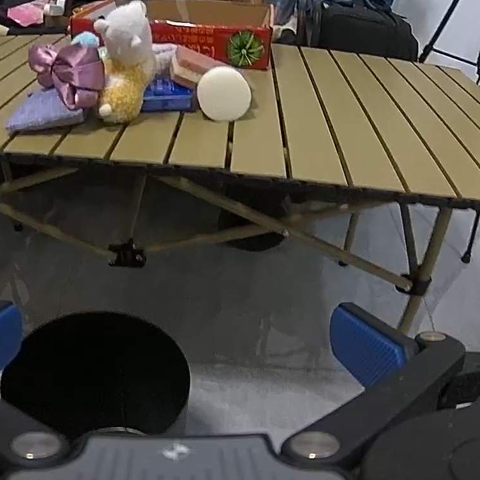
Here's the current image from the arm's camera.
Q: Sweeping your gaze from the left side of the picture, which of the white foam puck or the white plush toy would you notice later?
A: the white foam puck
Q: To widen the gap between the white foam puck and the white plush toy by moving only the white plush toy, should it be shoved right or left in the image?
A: left
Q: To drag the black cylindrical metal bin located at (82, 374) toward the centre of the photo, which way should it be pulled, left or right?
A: right
